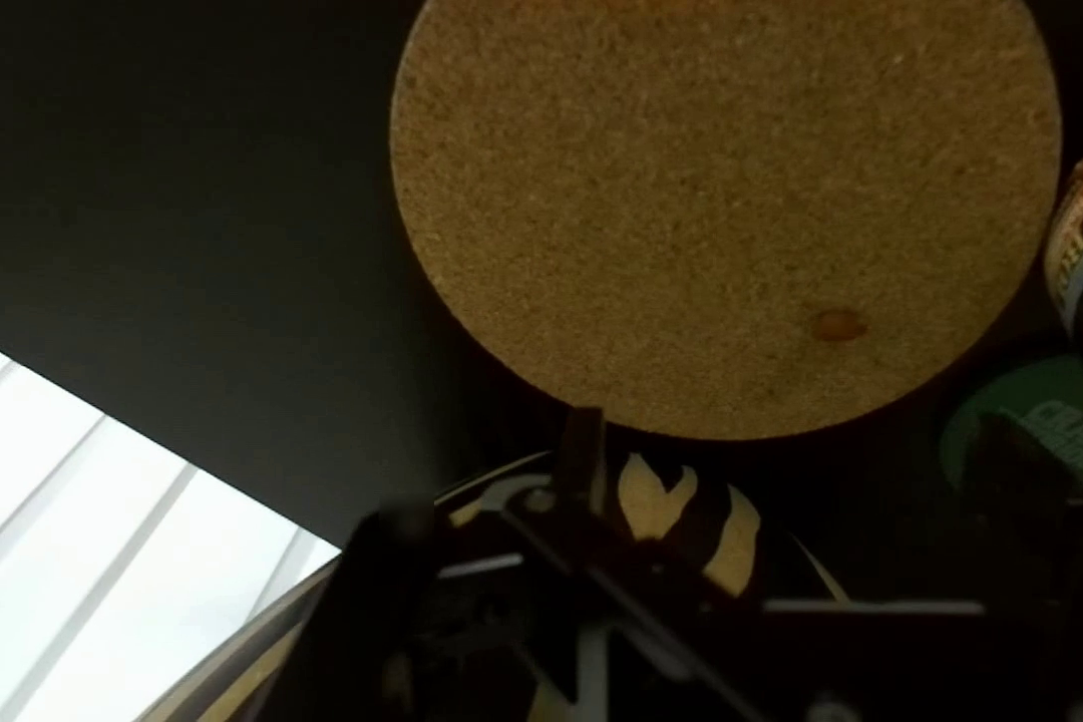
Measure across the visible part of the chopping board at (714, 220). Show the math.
Actual size ≈ 17.8 cm
Edge pixels: (403, 220), (1046, 220)
Size in the image = 1046 − 403 = 643 px
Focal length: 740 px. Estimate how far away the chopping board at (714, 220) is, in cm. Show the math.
Depth = focal length × actual size ÷ size in the image = 740 × 17.8 ÷ 643 = 20.5 cm
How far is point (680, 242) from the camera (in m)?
0.21
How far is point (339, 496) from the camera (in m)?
0.34
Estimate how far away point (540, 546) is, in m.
0.11
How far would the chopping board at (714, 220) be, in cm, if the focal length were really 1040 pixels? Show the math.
Depth = focal length × actual size ÷ size in the image = 1040 × 17.8 ÷ 643 = 28.8 cm
